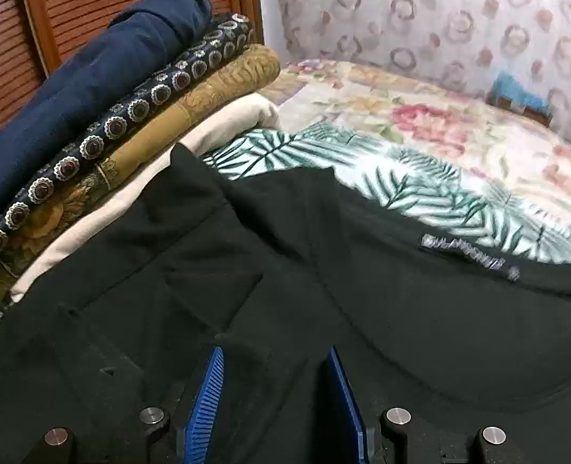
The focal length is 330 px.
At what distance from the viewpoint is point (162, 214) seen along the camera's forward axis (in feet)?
0.886

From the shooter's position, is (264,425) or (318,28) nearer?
(264,425)

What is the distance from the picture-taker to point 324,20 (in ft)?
5.481

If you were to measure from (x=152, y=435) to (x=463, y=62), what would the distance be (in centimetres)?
187.5

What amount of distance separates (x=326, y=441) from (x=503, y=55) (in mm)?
1844

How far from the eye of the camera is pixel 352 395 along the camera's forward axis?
0.078 meters

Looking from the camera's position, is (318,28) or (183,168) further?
(318,28)

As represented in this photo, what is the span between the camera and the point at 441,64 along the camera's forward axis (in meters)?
1.461

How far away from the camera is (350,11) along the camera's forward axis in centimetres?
155.4

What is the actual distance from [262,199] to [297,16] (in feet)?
6.510

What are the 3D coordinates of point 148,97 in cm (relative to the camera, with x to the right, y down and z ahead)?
(-14.6, -14.9, 31.8)

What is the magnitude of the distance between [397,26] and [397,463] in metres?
1.914

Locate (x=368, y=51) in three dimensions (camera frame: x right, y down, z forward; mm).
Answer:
(463, -1036, 1651)

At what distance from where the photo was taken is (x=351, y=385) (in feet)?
0.269

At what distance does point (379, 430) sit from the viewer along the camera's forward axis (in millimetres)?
65

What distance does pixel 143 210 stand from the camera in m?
0.283

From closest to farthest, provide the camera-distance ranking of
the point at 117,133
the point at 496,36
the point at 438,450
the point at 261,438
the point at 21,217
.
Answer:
the point at 438,450 < the point at 261,438 < the point at 21,217 < the point at 117,133 < the point at 496,36

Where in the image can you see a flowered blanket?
[437,131]
